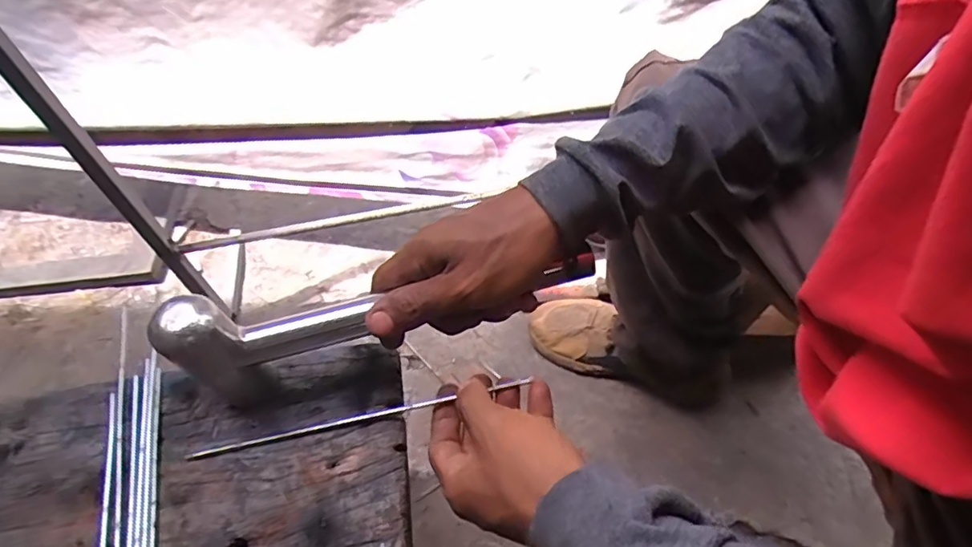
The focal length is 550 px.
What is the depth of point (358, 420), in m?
0.359
